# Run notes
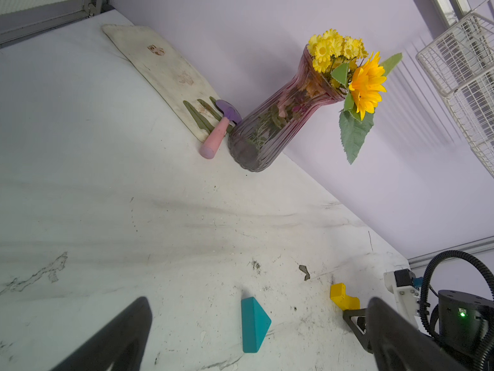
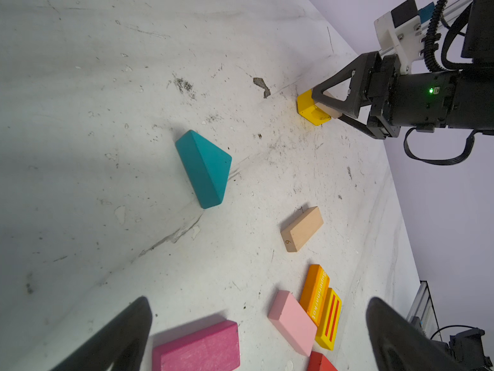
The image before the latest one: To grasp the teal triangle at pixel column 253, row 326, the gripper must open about 3.9 cm.
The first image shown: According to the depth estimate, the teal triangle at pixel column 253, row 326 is 27.5 cm from the camera.
